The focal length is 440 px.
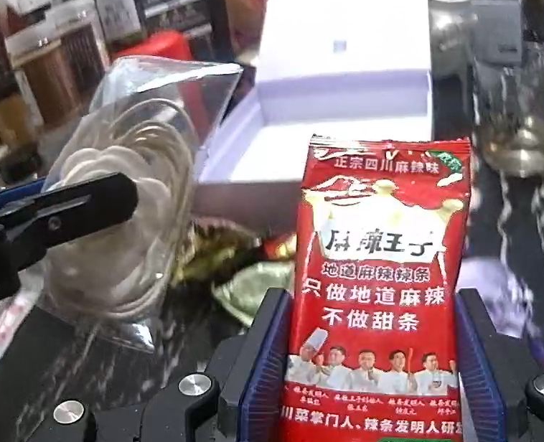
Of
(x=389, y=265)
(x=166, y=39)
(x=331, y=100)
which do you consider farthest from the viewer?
(x=331, y=100)

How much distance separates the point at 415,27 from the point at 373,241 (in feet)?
1.48

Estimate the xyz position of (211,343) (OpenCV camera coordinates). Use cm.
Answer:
(-4.7, 8.9, 31.5)

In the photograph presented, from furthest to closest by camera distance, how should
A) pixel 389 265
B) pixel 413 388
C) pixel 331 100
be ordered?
1. pixel 331 100
2. pixel 389 265
3. pixel 413 388

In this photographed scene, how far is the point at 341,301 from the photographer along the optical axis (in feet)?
0.39

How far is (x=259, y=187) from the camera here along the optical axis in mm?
366

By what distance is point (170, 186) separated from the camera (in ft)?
0.58

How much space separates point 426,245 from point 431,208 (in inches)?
0.57

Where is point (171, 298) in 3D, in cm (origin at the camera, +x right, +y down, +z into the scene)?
(-8.7, 6.5, 36.4)

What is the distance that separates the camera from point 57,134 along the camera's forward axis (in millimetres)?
414

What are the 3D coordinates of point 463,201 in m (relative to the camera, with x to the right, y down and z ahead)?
(0.061, -0.006, 0.132)

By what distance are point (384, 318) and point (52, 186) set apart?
13.7 centimetres

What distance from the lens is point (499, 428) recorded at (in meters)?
0.07

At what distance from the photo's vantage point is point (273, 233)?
393 mm

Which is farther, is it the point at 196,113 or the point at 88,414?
the point at 196,113

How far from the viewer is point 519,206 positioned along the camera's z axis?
1.109ft

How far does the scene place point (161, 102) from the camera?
0.569 ft

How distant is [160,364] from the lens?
310mm

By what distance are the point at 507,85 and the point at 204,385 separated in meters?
0.34

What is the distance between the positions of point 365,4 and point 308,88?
0.14 metres

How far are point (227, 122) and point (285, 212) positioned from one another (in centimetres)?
15.9

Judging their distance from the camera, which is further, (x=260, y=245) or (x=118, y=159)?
(x=260, y=245)

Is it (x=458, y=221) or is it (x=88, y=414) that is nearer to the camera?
(x=88, y=414)
